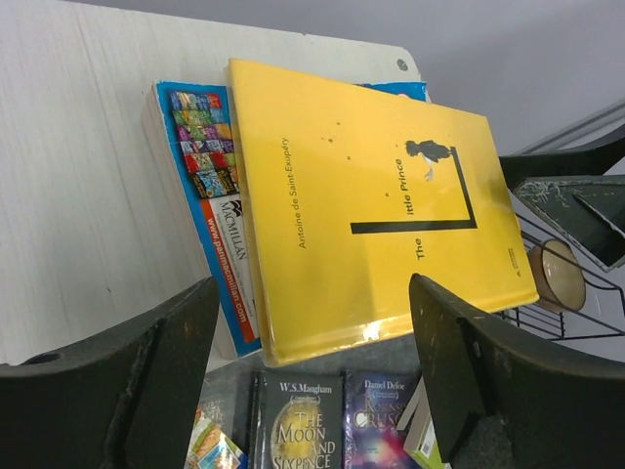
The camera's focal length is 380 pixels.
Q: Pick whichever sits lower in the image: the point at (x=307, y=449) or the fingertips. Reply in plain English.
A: In the image, the point at (x=307, y=449) appears lower than the fingertips.
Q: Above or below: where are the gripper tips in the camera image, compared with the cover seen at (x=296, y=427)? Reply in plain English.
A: In the camera image, the gripper tips are above the cover seen at (x=296, y=427).
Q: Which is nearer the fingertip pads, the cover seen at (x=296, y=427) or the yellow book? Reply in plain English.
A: That's the yellow book.
